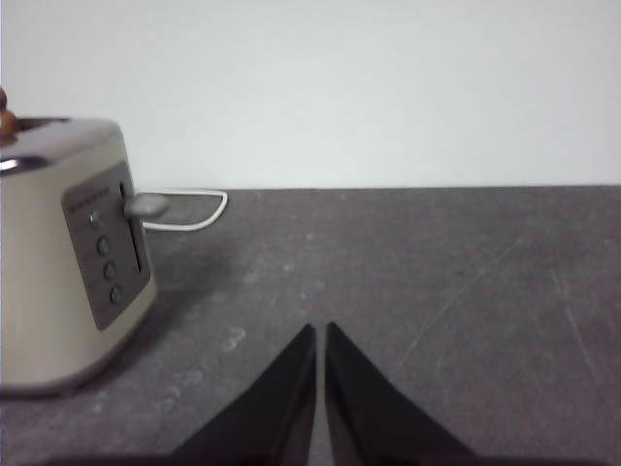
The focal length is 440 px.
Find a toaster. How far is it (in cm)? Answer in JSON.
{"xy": [79, 282], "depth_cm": 30.2}
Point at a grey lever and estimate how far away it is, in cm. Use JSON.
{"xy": [143, 206], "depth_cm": 34.2}
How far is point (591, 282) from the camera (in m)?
0.452
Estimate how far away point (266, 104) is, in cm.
70.0
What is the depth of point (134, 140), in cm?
74.2
